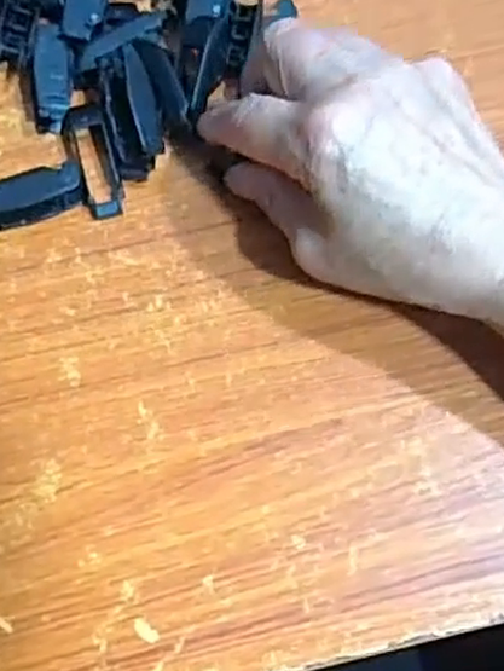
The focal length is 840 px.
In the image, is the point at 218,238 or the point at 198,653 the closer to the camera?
the point at 198,653

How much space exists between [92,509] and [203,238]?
122 millimetres

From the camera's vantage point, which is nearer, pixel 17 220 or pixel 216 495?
pixel 216 495

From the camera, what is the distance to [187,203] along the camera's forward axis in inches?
14.45

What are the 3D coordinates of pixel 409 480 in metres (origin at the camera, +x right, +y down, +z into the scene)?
(0.060, 0.056, 0.330)

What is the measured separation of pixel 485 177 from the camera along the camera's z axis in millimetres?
300

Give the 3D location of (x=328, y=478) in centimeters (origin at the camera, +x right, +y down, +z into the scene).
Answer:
(2.9, 5.5, 33.0)

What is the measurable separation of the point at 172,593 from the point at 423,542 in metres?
0.096

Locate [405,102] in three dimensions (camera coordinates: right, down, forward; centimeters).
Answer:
(5.5, -8.3, 30.0)

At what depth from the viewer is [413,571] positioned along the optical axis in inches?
12.61

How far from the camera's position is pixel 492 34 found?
398mm

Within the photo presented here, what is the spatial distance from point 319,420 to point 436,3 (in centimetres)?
21.4

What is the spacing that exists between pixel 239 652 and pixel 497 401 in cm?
13.9

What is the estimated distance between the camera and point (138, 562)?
319mm

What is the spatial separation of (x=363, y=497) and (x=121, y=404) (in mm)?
101

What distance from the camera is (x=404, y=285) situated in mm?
305

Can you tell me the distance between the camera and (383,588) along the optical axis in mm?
318

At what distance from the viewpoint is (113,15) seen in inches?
15.15

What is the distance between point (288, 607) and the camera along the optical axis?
31.5 centimetres

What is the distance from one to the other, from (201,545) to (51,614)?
0.061m

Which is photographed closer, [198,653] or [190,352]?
[198,653]
